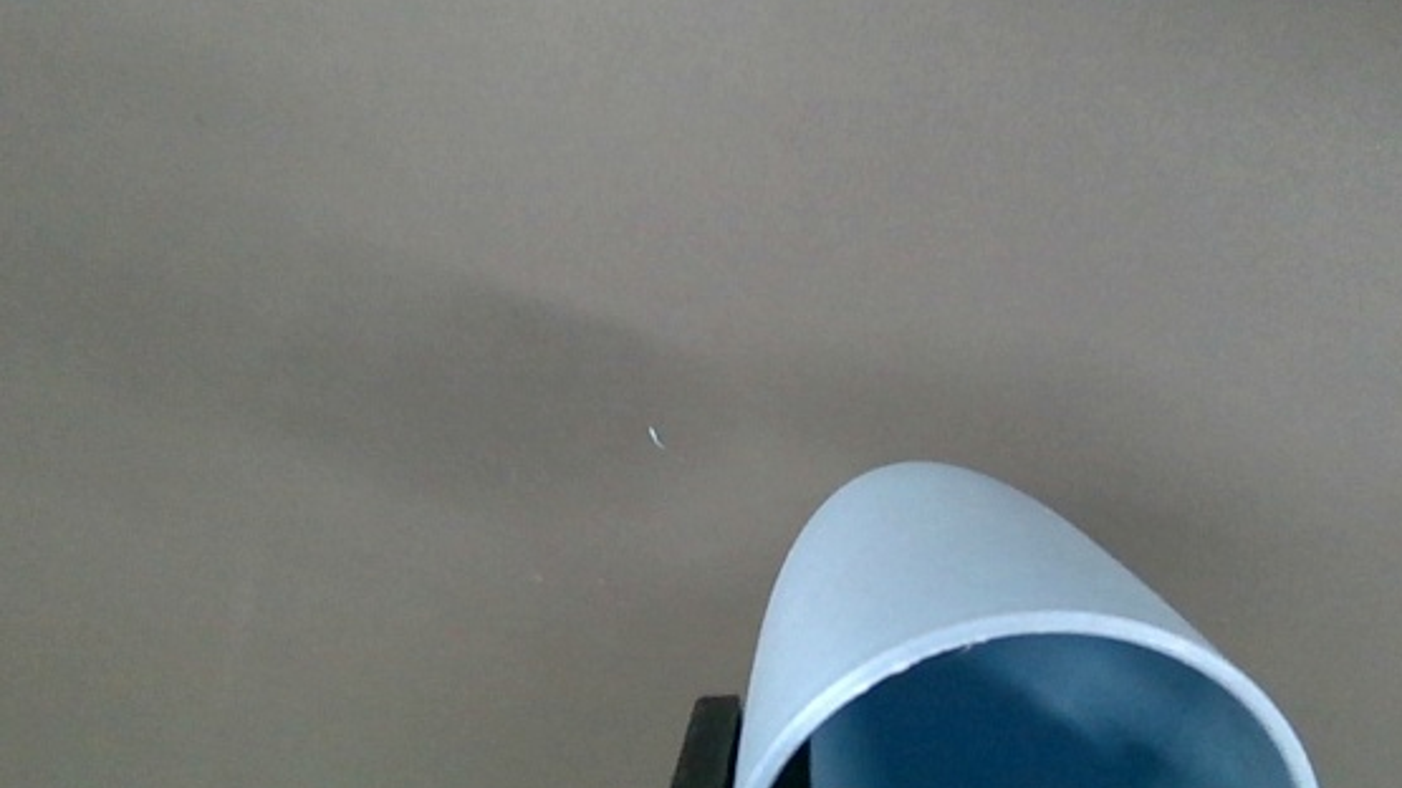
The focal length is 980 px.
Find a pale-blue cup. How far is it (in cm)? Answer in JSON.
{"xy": [1011, 743], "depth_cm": 19.8}
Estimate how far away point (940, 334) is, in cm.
34.9
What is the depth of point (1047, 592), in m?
0.125
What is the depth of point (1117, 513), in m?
0.368
